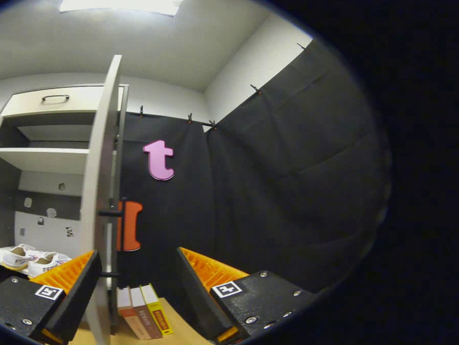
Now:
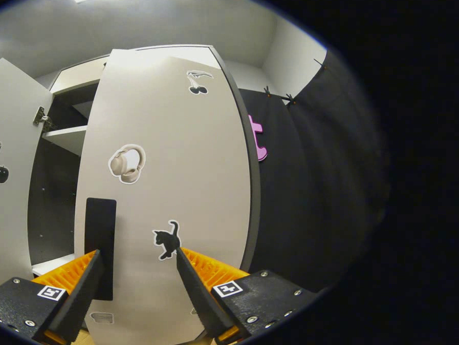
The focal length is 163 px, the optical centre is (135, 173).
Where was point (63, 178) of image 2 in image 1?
[3, 184]
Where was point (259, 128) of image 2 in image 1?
[169, 152]
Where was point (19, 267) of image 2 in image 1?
out of view
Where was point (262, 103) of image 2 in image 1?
[180, 129]
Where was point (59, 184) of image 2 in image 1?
out of view
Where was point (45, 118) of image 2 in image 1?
out of view
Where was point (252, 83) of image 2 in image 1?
[186, 108]
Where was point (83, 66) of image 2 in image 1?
[28, 95]
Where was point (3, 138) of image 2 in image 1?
out of view
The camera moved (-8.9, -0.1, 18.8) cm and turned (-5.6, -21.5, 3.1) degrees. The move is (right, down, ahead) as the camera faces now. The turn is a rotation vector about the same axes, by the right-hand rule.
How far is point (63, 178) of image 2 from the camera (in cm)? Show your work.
Same point in image 1: (3, 184)
Lens distortion: too large to triangulate
Depth ≈ 52.4 cm
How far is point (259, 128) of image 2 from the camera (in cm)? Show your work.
Same point in image 1: (169, 152)
Lens distortion: too large to triangulate
Depth ≈ 62.3 cm
